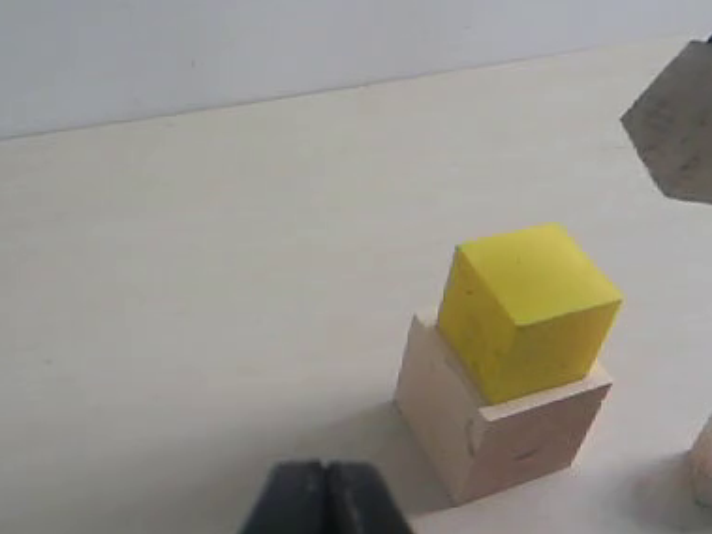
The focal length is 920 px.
Please report the distance between the lens and the spot at pixel (134, 207). A rough figure will do.
=> 66 centimeters
Where along the depth axis is the spot at pixel (27, 106), counting from the camera? A rough figure will do.
=> 69 centimeters
Tell me how much more distant the spot at pixel (354, 204) is than the spot at pixel (357, 356). A rough figure will do.
=> 11 centimeters
Camera-to-spot at pixel (690, 125) range? A rough figure will do.
=> 38 centimeters
Can you tell how far the spot at pixel (697, 395) is from the camera? A rough figure will do.
=> 60 centimeters
